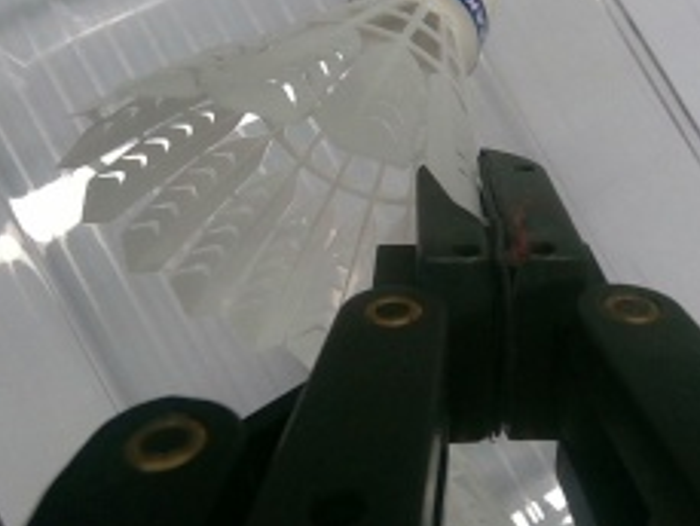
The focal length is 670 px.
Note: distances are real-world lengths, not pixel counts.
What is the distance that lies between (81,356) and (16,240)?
0.130 ft

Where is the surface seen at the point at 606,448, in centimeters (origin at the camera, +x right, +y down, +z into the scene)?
(2.8, 2.0, 7.0)

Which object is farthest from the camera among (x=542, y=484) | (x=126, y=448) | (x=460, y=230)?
(x=542, y=484)

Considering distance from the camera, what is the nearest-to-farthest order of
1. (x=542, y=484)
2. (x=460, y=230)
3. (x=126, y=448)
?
(x=126, y=448)
(x=460, y=230)
(x=542, y=484)

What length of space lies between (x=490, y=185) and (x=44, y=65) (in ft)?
0.540

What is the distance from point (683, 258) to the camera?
8.23 inches

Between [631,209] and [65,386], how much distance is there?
184 mm

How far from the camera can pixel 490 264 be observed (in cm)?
9.0

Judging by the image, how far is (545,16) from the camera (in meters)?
0.217

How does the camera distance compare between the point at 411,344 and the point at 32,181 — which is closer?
the point at 411,344

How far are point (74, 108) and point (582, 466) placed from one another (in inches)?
7.49

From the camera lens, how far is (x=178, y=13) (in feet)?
0.712

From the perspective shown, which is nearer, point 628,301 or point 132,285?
point 628,301

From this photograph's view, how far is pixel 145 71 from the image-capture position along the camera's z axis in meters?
0.216

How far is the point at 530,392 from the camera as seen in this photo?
0.286ft

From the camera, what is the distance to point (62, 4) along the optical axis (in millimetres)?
218

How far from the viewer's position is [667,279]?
0.684ft

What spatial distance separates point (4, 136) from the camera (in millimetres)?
215

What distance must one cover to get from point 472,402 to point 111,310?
0.149 meters

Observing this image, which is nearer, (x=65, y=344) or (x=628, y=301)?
(x=628, y=301)

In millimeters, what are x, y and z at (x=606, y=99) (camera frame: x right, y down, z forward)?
(87, -55, 214)

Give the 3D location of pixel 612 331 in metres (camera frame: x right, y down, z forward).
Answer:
(0.030, 0.008, 0.073)

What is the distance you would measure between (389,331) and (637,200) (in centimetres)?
16.5
